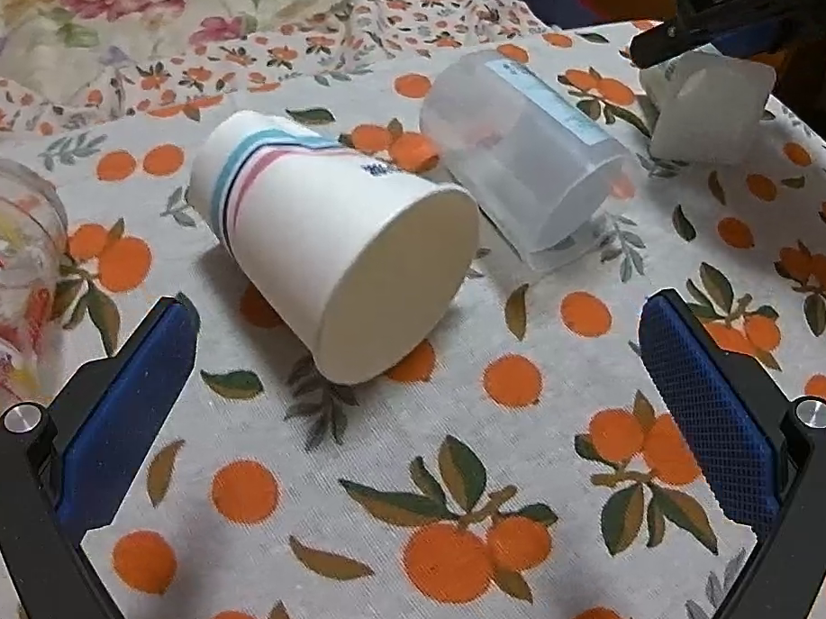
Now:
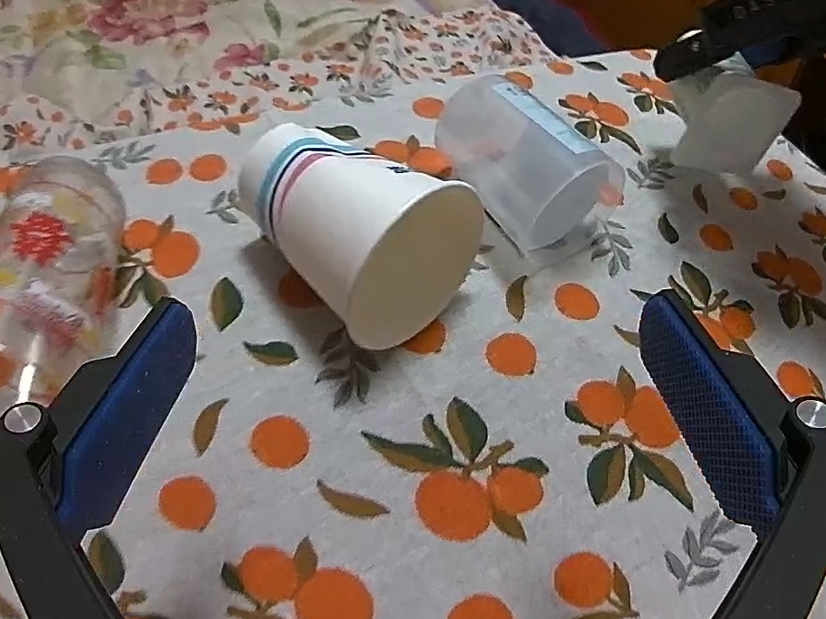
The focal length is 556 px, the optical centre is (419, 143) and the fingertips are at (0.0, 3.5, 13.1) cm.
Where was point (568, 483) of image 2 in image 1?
[579, 531]
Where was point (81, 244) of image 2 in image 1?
[15, 259]
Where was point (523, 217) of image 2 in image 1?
[526, 217]
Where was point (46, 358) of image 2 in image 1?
out of view
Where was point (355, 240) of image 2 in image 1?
[324, 258]
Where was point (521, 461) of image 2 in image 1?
[526, 509]
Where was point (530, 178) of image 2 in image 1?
[531, 170]
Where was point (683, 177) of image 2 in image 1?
[695, 163]
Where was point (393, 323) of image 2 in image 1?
[372, 354]
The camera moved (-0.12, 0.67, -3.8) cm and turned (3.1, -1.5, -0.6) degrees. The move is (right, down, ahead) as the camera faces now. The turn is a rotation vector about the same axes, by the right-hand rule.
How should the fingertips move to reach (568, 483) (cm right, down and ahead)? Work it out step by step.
Match in image 1: (579, 531)
Lens distortion: too large to triangulate
Depth: about 16.6 cm
Right of the camera: about 5.3 cm
Down from the camera: about 12.1 cm
Offset = (right, down, depth) - fingertips = (5.3, 12.1, 16.6) - (0.0, 3.5, 13.1) = (5.3, 8.6, 3.5) cm
If I closed now, would that point be between the fingertips? no
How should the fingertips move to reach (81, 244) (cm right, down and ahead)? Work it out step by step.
Match in image 1: (15, 259)
Lens distortion: too large to triangulate
Depth: about 17.7 cm
Right of the camera: about -12.6 cm
Down from the camera: about 3.8 cm
Offset = (right, down, depth) - fingertips = (-12.6, 3.8, 17.7) - (0.0, 3.5, 13.1) = (-12.6, 0.3, 4.6) cm
If I closed now, would that point be between the fingertips? no
